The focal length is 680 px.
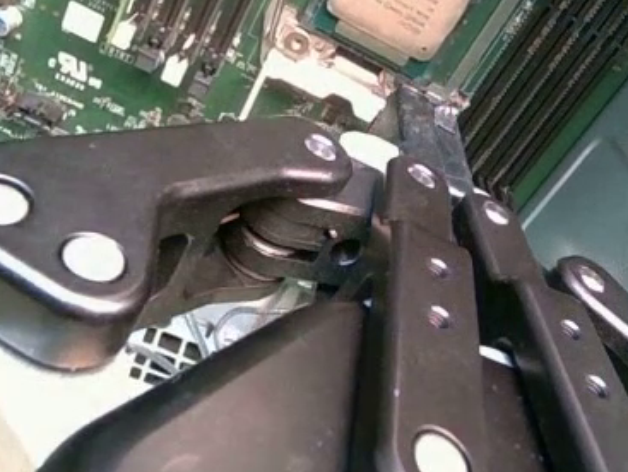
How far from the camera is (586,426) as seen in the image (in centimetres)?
7.6

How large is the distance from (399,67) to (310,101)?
38 mm

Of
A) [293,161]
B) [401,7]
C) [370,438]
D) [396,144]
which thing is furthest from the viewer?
[401,7]

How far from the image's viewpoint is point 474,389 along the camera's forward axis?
2.90 inches

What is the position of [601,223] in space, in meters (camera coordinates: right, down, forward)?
(0.099, -0.004, 0.228)

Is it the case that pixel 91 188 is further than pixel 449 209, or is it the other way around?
pixel 449 209

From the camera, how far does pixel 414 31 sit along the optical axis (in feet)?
0.749

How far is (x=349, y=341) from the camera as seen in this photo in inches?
3.20

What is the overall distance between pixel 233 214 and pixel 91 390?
43 mm

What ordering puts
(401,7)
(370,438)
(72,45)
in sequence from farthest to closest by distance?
(72,45), (401,7), (370,438)

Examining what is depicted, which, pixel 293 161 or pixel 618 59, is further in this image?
pixel 618 59

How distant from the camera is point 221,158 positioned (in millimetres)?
95

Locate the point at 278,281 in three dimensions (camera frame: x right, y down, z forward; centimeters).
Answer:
(-0.6, 0.7, 11.2)

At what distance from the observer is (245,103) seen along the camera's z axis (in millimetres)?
252

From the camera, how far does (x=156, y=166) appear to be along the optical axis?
87 mm

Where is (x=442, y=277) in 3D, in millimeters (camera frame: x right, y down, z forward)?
(17, 5, 90)

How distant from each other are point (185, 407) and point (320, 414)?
1.4cm

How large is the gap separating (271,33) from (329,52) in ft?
0.072

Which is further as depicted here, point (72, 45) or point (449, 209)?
point (72, 45)

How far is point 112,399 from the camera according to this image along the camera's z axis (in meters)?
0.072

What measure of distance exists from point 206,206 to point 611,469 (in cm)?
5.8

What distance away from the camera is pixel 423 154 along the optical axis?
0.132 meters

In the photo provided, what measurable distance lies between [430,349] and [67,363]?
38 mm
